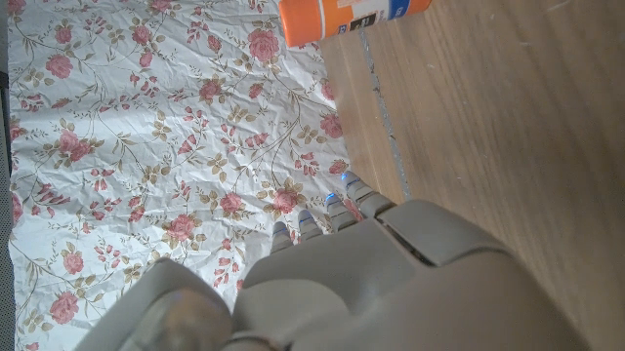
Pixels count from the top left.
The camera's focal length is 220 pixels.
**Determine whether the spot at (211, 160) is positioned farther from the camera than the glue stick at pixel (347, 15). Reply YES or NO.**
YES

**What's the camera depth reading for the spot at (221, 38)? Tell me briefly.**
Approximately 582mm.

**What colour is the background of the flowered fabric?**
White

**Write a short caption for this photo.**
Robot hand over floral cloth

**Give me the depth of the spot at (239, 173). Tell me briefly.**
Somewhere near 519mm.

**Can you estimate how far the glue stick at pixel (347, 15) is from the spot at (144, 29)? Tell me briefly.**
Roughly 691mm in a straight line.

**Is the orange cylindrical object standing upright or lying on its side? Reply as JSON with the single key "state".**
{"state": "lying on its side"}

